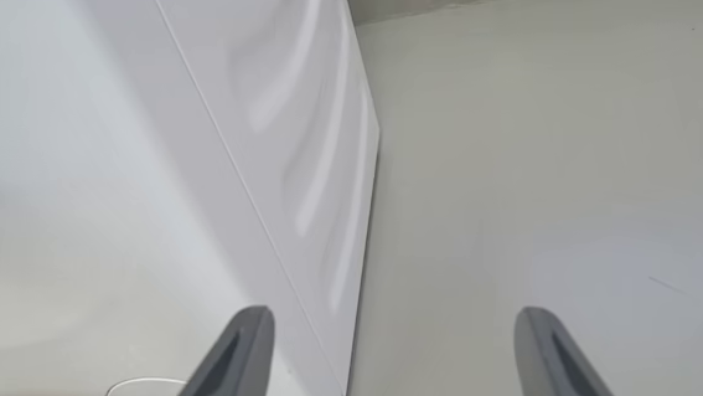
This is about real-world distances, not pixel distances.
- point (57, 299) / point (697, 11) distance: 84.3 centimeters
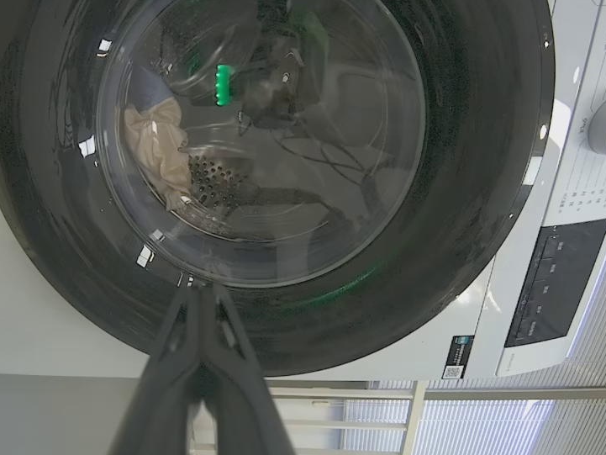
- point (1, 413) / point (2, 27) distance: 66.5 centimeters
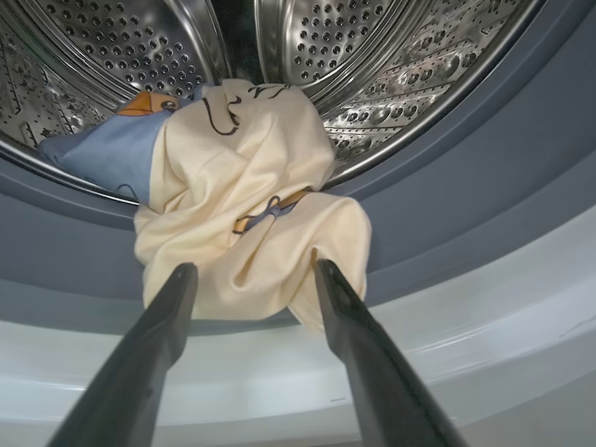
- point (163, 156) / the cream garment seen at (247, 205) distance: 4.2 centimeters
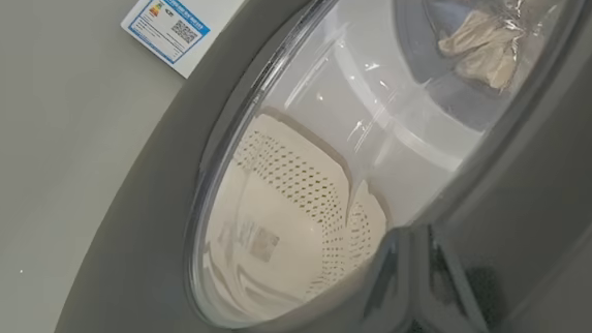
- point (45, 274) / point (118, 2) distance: 35.3 centimeters
